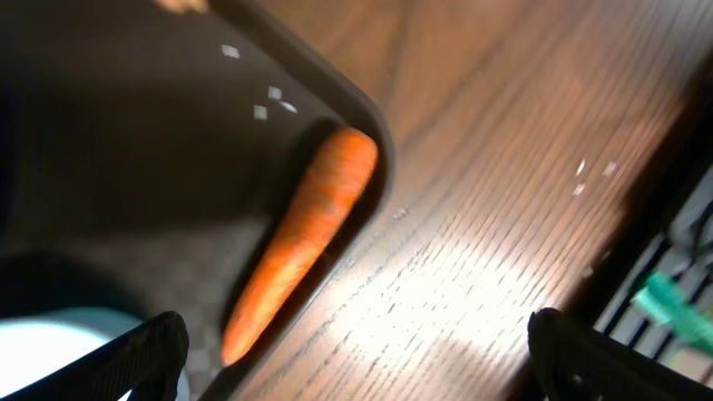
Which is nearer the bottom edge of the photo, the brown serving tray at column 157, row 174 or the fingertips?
the fingertips
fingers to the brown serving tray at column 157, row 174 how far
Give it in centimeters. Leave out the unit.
14.8
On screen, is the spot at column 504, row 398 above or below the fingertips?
below
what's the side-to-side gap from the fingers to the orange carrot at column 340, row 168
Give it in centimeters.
left 0.9
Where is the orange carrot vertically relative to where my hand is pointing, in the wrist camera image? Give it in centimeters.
up 0.9
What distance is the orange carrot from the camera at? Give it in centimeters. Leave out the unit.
17.7
